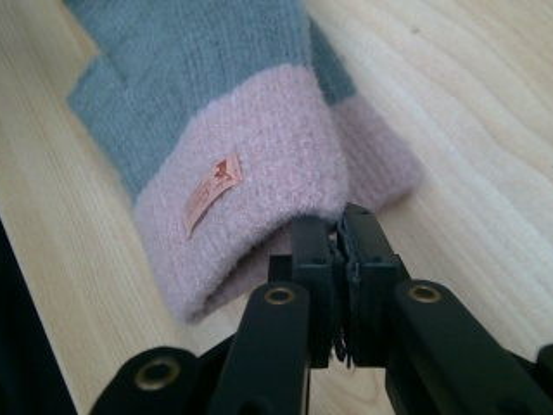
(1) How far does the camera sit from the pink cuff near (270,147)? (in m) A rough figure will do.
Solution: roughly 0.12 meters
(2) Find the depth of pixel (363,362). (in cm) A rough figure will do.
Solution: roughly 8 centimeters
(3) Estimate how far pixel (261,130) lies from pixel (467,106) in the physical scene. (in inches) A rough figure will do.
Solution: roughly 4 inches
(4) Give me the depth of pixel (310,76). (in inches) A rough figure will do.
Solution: roughly 5 inches
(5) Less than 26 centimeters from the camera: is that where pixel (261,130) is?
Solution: yes
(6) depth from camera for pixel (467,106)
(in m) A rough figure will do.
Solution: roughly 0.17 meters
